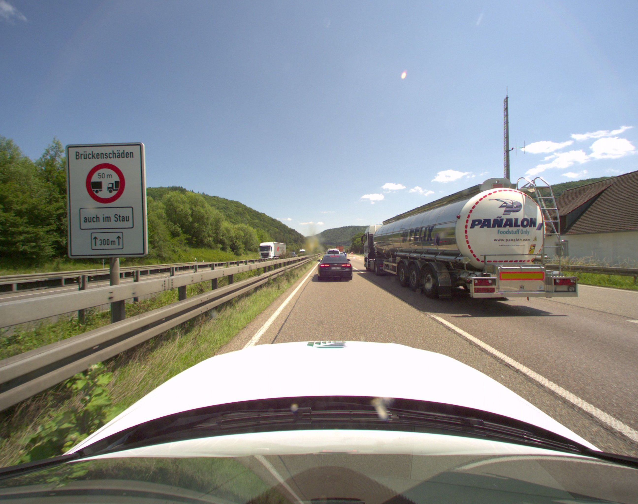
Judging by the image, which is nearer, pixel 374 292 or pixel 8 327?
pixel 8 327

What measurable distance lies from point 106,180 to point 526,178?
920 cm

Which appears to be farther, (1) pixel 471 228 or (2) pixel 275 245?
(2) pixel 275 245

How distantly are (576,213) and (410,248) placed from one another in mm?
18349

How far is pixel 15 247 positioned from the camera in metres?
18.3

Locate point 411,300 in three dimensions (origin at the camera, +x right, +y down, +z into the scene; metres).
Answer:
(2.71, 1.51, 7.32)

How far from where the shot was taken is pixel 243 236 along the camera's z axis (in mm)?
72923

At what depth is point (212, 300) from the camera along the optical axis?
4.89 m

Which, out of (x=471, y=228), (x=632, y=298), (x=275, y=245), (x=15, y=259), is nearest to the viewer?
(x=471, y=228)

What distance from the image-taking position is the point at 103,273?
827 inches

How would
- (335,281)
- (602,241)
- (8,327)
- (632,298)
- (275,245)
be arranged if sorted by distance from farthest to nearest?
(275,245) > (602,241) > (335,281) > (632,298) > (8,327)

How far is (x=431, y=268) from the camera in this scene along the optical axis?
24.6 feet

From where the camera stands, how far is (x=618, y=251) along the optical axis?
15144mm

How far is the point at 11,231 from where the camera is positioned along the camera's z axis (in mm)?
18316

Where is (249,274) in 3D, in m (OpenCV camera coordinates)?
(-3.14, 0.99, 10.07)

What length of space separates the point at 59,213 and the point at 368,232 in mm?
27032

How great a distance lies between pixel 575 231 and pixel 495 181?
1850cm

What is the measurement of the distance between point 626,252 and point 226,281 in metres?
22.9

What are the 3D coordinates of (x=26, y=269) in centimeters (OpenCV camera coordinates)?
(-2407, 151, 1937)

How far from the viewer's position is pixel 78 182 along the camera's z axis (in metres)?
4.32

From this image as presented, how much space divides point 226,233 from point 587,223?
196 ft

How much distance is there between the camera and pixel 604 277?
10.3 m

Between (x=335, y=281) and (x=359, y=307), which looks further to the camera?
(x=335, y=281)
